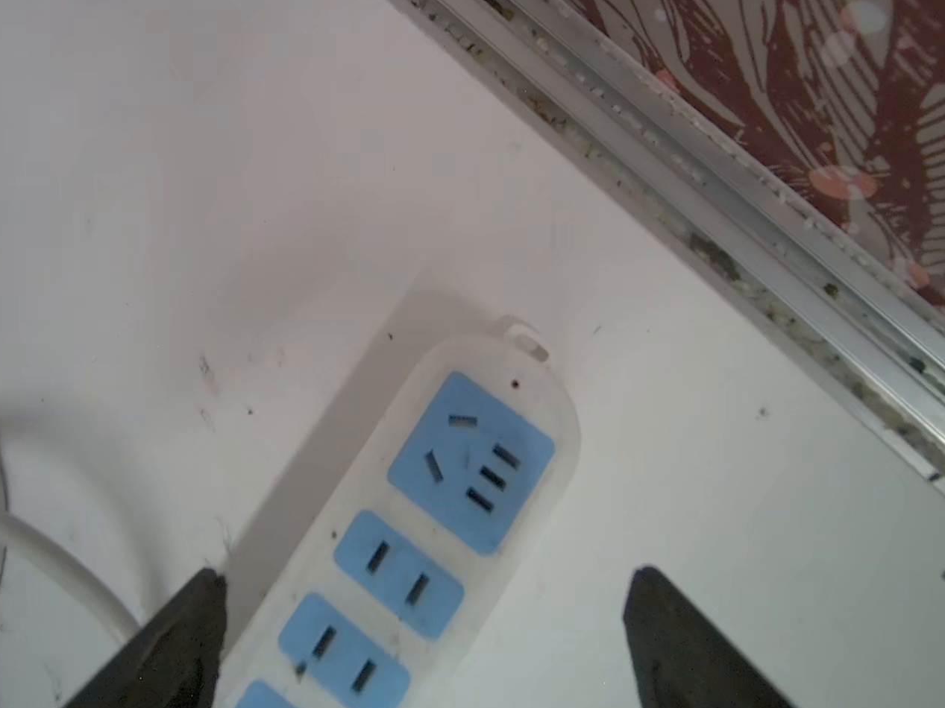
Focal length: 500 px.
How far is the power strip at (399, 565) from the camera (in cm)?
12.8
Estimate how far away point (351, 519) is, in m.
0.135
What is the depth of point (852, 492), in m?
0.155
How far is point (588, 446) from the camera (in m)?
0.162
